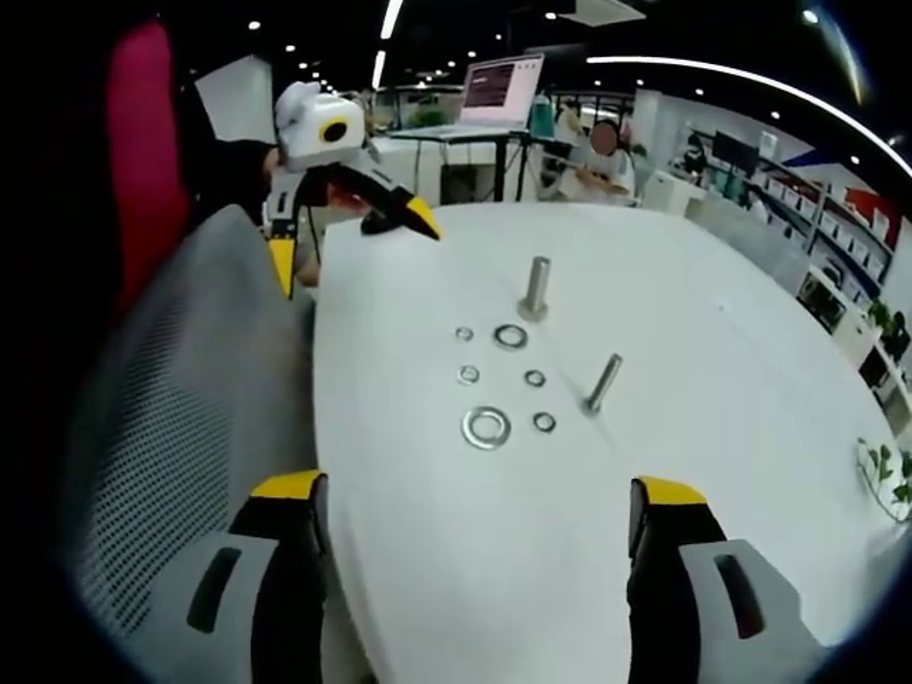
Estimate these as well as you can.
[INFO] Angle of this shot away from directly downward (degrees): 48
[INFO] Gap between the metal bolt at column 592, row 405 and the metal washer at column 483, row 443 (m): 0.064
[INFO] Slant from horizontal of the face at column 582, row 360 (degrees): 0
